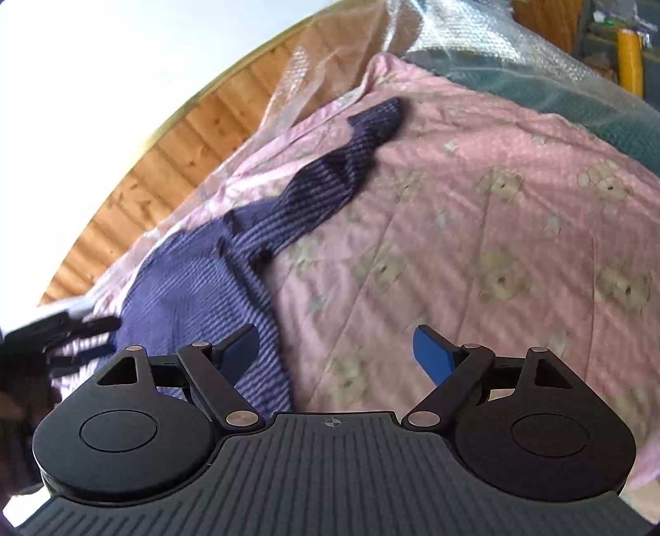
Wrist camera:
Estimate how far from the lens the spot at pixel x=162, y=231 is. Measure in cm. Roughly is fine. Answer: The z-distance from the camera to the spot at pixel x=162, y=231 is 67 cm.
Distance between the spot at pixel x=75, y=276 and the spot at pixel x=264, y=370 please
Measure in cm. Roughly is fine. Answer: The spot at pixel x=75, y=276 and the spot at pixel x=264, y=370 sit about 67 cm from each other.
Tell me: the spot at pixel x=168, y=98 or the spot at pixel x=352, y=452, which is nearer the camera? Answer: From the camera's viewpoint, the closer of the spot at pixel x=168, y=98 and the spot at pixel x=352, y=452 is the spot at pixel x=352, y=452.
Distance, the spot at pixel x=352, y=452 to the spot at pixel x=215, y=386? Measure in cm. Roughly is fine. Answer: The estimated distance from the spot at pixel x=215, y=386 to the spot at pixel x=352, y=452 is 4 cm.
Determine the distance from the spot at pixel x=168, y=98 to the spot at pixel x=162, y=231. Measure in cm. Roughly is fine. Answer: Between the spot at pixel x=168, y=98 and the spot at pixel x=162, y=231, the distance is 32 cm.
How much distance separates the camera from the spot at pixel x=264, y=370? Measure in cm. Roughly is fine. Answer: From the viewpoint of this photo, the spot at pixel x=264, y=370 is 36 cm away.
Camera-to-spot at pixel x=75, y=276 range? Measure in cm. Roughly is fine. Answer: As far as I can tell, the spot at pixel x=75, y=276 is 60 cm from the camera.
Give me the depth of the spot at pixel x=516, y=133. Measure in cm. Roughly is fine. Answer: The estimated depth of the spot at pixel x=516, y=133 from the camera is 39 cm.
